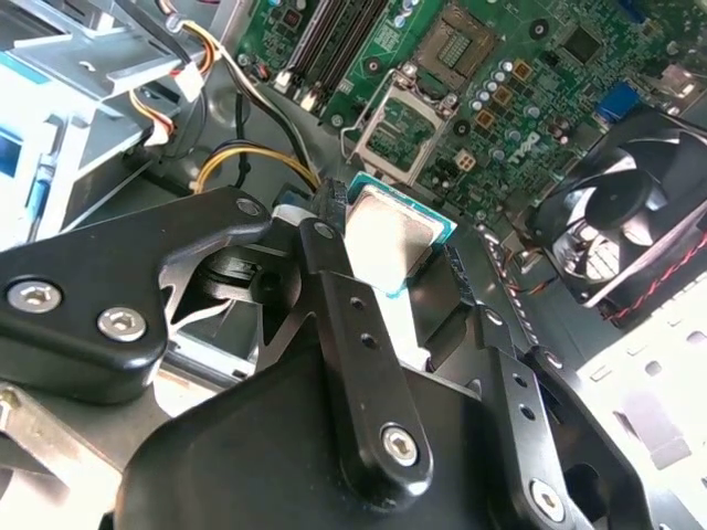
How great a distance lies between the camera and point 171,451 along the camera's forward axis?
0.184 feet

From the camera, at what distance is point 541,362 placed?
4.57 inches

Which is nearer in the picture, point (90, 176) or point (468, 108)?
point (90, 176)

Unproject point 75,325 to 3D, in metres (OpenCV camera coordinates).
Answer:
(-0.040, 0.009, 0.063)

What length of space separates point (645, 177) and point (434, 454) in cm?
20.9

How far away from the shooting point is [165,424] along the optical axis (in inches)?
2.43

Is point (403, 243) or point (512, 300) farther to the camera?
point (512, 300)

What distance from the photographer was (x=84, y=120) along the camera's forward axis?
16.4 cm

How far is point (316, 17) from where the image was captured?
0.26 metres

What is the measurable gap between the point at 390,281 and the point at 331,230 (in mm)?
48

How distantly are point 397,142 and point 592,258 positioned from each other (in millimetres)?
152

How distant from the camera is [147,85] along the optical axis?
296 mm

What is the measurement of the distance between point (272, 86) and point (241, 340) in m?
0.17

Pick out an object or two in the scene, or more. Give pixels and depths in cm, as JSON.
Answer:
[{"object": "black fan", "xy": [625, 215], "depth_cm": 21.6}, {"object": "bare cpu socket", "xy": [435, 55], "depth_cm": 28.0}]

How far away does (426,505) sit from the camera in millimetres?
66

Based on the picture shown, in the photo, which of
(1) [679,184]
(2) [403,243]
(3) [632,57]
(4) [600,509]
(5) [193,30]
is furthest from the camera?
(3) [632,57]

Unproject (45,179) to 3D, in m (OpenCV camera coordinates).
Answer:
(-0.127, -0.034, 0.180)

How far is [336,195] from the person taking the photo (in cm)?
13.8
